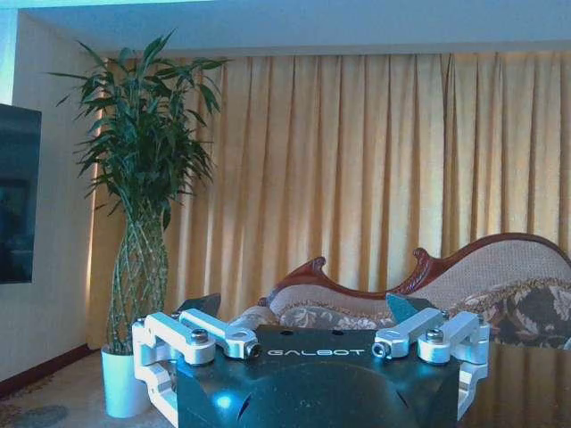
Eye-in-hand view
Q1. The sofa at pixel (x=500, y=285) vs the spot at pixel (x=189, y=219): is the first one farther from the camera? Yes or no?
A1. no

Q2. Depth reading at the plant at pixel (x=147, y=178)? No need to be exact.
A2. Approximately 192 centimetres.

Q3. The sofa at pixel (x=500, y=285) is how far from the spot at pixel (x=494, y=143)? No need to be exact.
A3. Straight line: 122 centimetres.

Q4. How far is the spot at pixel (x=171, y=260) located from the plant at pixel (x=147, y=178)? No need to be exact.
A4. About 94 centimetres, straight-line.

Q5. Figure out whether the spot at pixel (x=318, y=292) or the spot at pixel (x=171, y=260) is nearer the camera.
A5. The spot at pixel (x=318, y=292) is closer to the camera.

